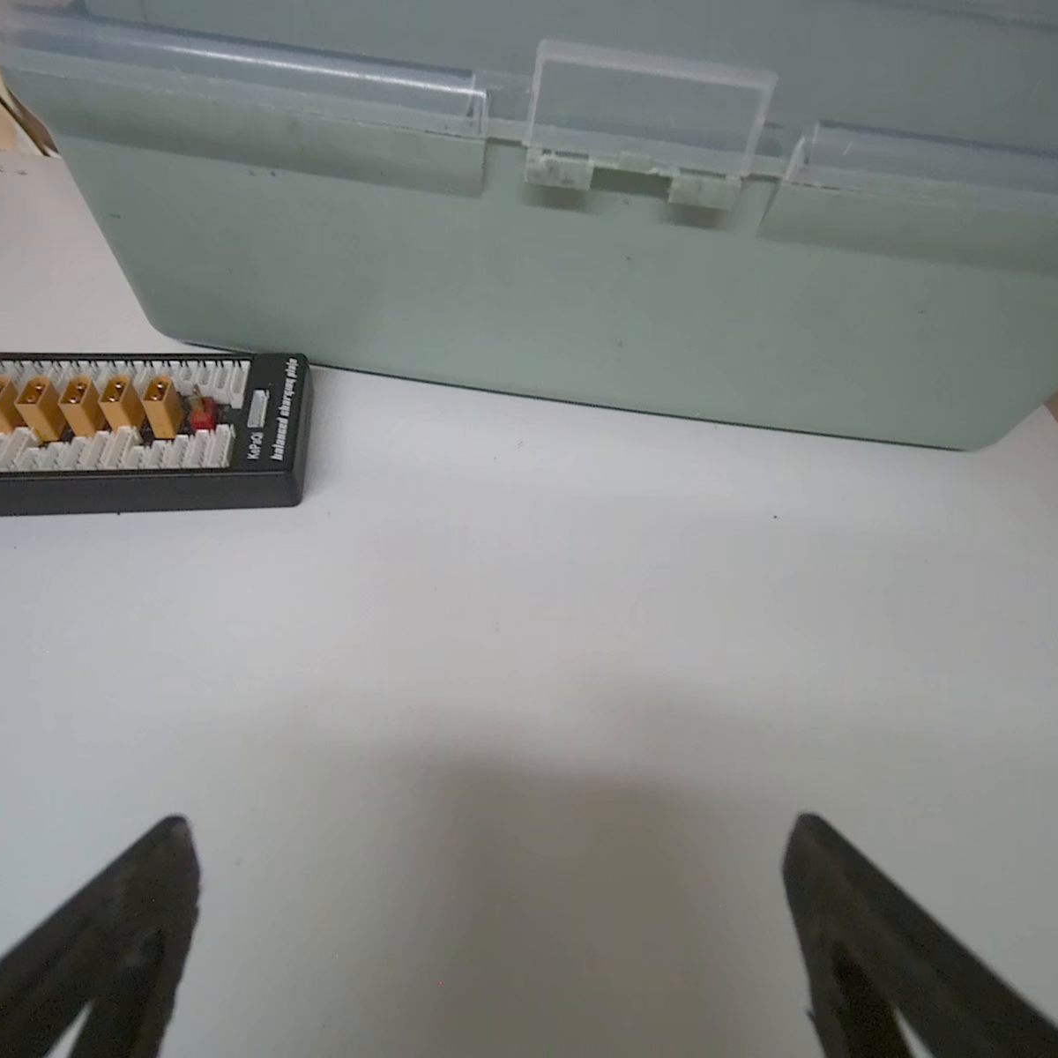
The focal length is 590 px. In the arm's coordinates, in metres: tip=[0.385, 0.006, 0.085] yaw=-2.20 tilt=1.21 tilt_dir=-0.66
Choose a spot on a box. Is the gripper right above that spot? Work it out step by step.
Box: pixel (799, 214)
Spot straight below the gripper: (473, 954)
Offset right in the picture ~ 0.089 m
Offset up in the picture ~ 0.160 m
Picture right, in the arm's axes = (cos(yaw), sin(yaw)) = (cos(-2.20), sin(-2.20)) = (-0.589, -0.808)
Picture up, in the arm's axes = (-sin(yaw), cos(yaw)) = (0.808, -0.589)
Move = offset right * picture right + offset up * picture up = 0.089 * (-0.589, -0.808) + 0.160 * (0.808, -0.589) = (0.077, -0.166) m
New position = tip + move = (0.385, 0.006) + (0.077, -0.166) = (0.462, -0.160) m
Distance to move = sqrt(0.077**2 + (-0.166)**2) = 0.183 m
Lined up (within 0.02 m)? 0.183 >= 0.02, so no
